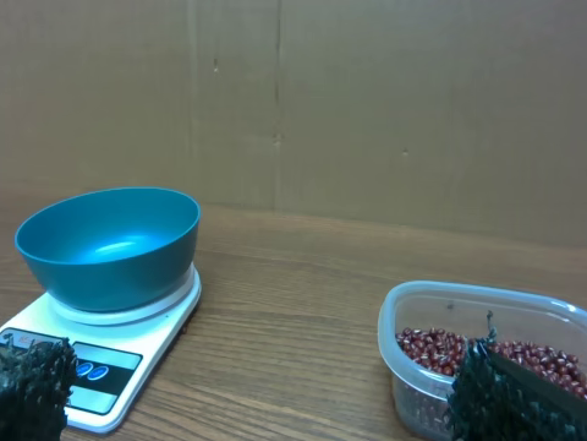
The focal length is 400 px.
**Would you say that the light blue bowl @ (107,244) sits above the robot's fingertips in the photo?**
Yep.

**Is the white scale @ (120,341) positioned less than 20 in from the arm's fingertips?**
Yep.

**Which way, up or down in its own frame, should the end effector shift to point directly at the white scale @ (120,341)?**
Down.

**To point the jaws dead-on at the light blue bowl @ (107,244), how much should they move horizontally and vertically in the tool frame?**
Left: 7.3 in / down: 5.5 in.

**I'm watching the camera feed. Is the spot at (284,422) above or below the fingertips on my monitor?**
Below.

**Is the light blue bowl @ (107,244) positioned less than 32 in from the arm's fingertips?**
Yep.

